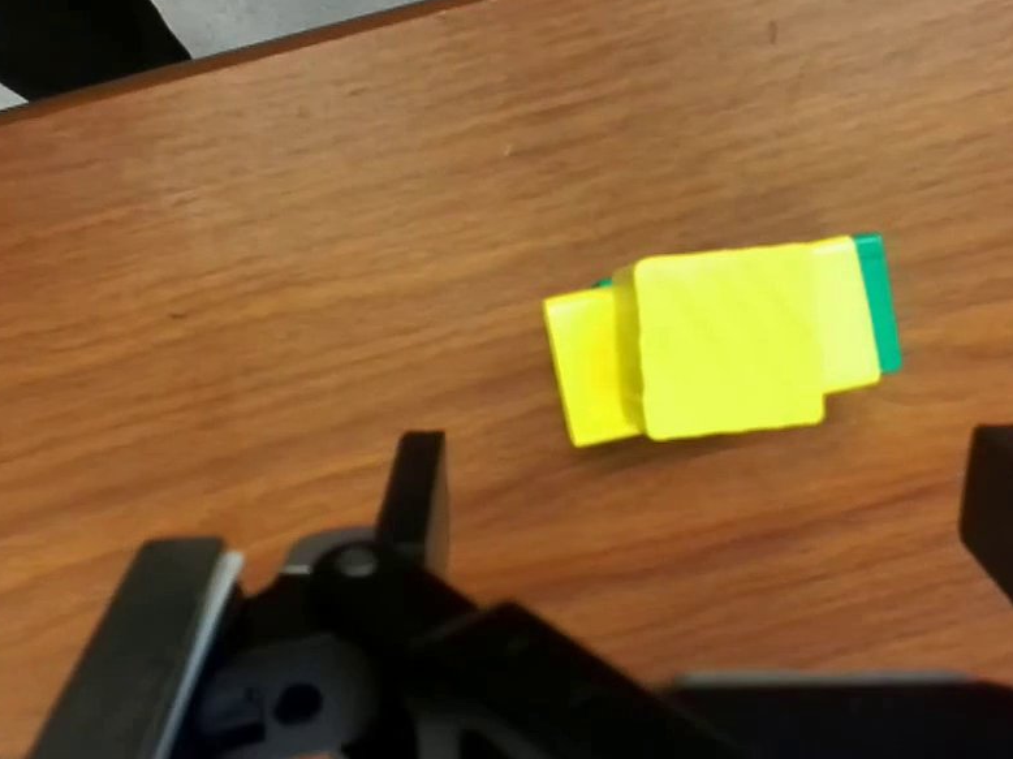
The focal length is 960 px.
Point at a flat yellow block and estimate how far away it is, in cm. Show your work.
Pixel: (593, 366)
Edges: (578, 290), (607, 441)
Apparent size = √((607 - 578)² + (441 - 290)²) = 154 px
Actual size ≈ 3.4 cm
Depth = focal length · actual size / apparent size = 960 · 3.4 / 154 = 21.2 cm
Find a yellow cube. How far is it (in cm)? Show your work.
Pixel: (731, 341)
Edges: (711, 251), (727, 431)
Apparent size = √((727 - 711)² + (431 - 251)²) = 181 px
Actual size ≈ 3.5 cm
Depth = focal length · actual size / apparent size = 960 · 3.5 / 181 = 18.6 cm
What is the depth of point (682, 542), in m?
0.24
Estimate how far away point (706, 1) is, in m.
0.23
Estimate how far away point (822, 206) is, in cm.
23.7
